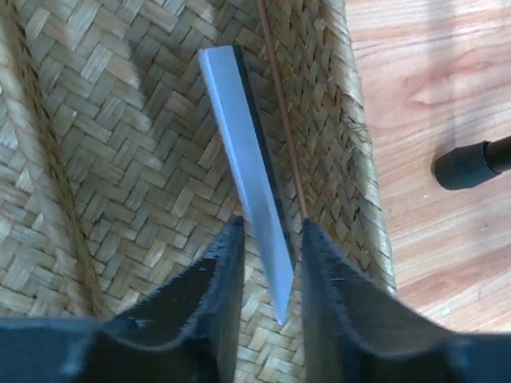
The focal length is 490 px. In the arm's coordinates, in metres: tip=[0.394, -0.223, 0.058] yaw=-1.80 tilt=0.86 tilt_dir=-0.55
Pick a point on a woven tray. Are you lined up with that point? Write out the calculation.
Woven tray: at (9, 179)
Where the gripper would land if it went straight down: (234, 208)
Error right in the image ≈ -0.077 m
Error up in the image ≈ 0.014 m
Image right, in the arm's axes = (cos(yaw), sin(yaw)) = (cos(-1.80), sin(-1.80)) = (-0.227, -0.974)
Image up, in the arm's axes = (-sin(yaw), cos(yaw)) = (0.974, -0.227)
Move = error right · image right + error up · image up = -0.077 · (-0.227, -0.974) + 0.014 · (0.974, -0.227) = (0.031, 0.072) m
New position = tip + move = (0.394, -0.223) + (0.031, 0.072) = (0.425, -0.151) m
Length of the move = √(0.031² + 0.072²) = 0.078 m
Lined up (within 0.02 m)? 0.078 ≥ 0.02, so no
